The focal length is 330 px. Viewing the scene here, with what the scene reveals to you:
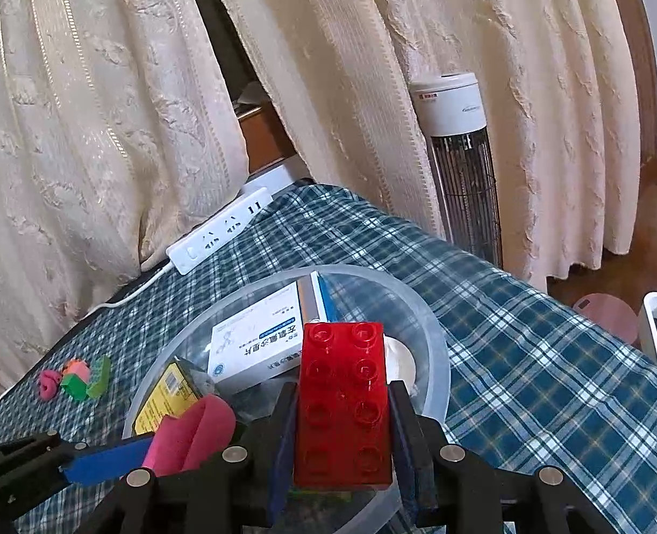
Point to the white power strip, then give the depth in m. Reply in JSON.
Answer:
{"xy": [219, 239], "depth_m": 0.482}

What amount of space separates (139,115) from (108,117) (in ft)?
0.18

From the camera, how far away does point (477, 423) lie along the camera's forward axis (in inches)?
5.49

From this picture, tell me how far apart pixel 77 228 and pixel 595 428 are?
0.61 metres

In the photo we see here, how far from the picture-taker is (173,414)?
0.17 metres

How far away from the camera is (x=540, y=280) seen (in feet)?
2.89

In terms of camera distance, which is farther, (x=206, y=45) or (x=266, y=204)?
(x=266, y=204)

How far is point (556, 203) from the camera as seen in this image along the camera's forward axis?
2.631 feet

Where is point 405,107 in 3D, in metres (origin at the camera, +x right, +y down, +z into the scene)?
(0.108, -0.237, 0.439)

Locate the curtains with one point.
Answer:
(76, 142)

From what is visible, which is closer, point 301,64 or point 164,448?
point 164,448

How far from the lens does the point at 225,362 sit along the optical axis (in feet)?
0.71

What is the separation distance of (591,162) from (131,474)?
1170 mm

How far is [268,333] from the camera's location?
218 millimetres

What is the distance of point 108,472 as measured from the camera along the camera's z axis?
11.2 cm

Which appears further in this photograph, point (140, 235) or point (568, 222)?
point (568, 222)

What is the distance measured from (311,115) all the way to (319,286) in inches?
16.28

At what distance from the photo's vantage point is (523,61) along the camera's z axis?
1.673ft

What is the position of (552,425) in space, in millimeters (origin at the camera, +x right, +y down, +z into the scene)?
(107, 73, 118)
